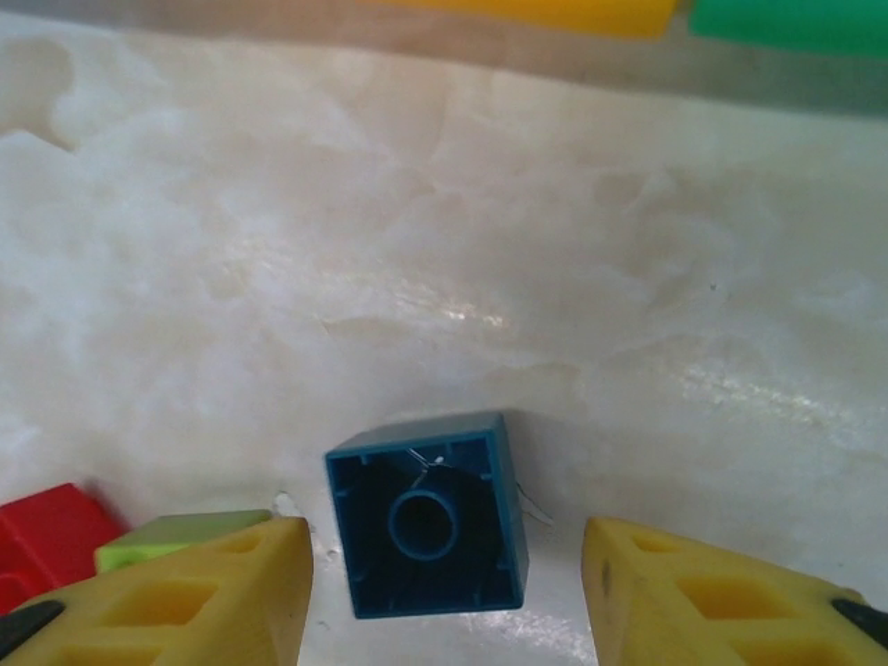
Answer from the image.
Pushing it toward the image centre, which direction does the green container seen at column 834, row 27 go: left or right? Answer in JSON. -> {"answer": "left"}
Suppose you trimmed away the right half of the picture. Would most of the green container seen at column 834, row 27 remain? Answer in JSON. -> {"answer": "no"}
